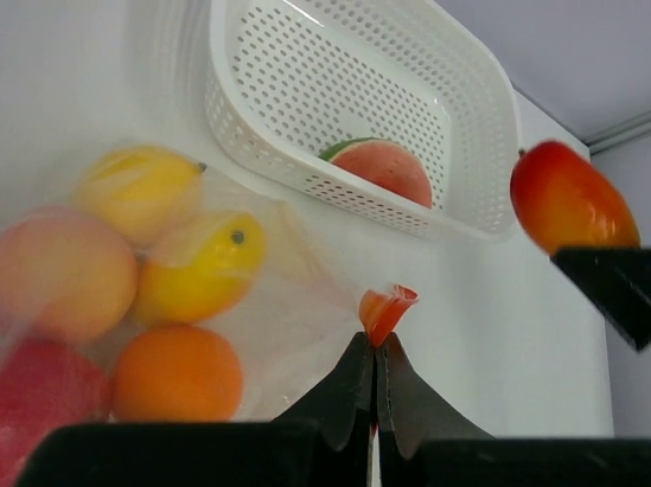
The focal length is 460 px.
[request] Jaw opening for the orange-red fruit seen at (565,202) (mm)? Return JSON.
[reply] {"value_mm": 82}
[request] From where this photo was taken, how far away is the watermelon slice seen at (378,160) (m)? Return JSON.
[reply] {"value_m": 0.441}
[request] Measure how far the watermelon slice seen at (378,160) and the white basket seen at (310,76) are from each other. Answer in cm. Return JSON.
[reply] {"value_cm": 11.2}
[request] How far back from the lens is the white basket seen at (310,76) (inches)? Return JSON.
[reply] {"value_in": 18.0}
